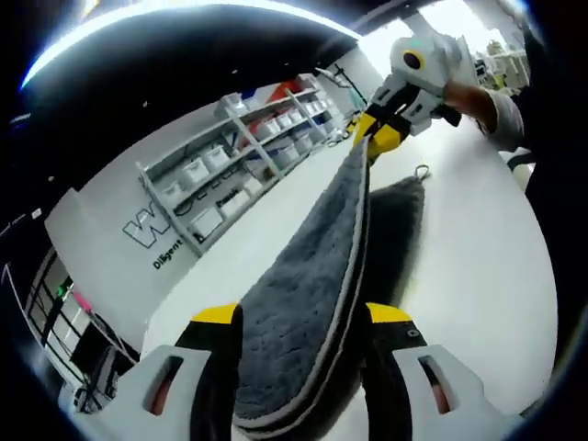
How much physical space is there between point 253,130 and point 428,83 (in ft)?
11.77

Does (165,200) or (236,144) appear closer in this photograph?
(165,200)

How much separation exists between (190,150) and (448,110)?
112.29 inches

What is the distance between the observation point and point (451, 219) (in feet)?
0.48

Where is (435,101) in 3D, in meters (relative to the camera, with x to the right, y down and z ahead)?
(0.160, -0.138, 0.152)

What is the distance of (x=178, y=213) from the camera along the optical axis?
233.0 centimetres

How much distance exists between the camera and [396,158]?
1.177ft

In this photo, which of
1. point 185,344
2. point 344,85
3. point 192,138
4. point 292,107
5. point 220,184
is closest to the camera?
point 185,344

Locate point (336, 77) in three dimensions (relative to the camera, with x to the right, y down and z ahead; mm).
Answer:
(445, -1621, 1756)

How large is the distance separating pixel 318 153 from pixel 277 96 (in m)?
3.63

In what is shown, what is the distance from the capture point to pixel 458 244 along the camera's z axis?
0.398ft

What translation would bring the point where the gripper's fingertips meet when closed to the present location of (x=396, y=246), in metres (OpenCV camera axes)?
(0.101, -0.024, 0.052)

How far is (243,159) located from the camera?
301.8 centimetres

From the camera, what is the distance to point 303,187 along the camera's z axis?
685 mm

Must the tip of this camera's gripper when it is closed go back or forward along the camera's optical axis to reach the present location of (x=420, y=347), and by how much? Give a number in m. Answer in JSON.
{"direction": "back", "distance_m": 0.069}

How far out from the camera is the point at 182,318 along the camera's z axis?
0.39 meters

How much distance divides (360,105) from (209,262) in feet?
7.38

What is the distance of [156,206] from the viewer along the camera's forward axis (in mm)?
2146

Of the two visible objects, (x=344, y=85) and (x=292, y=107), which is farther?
(x=292, y=107)

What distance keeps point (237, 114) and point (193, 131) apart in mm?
809

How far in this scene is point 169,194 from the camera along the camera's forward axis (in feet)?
6.26

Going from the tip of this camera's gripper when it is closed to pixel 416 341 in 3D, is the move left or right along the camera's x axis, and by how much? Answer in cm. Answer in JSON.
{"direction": "right", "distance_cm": 5.5}

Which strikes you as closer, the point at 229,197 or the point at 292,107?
the point at 229,197

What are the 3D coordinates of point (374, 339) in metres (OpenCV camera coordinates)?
(0.034, 0.052, 0.069)

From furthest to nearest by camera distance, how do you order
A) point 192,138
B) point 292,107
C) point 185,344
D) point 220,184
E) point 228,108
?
point 292,107, point 220,184, point 228,108, point 192,138, point 185,344

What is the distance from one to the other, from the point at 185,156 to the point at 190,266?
1.54 meters

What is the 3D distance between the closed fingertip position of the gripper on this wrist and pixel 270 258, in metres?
0.24
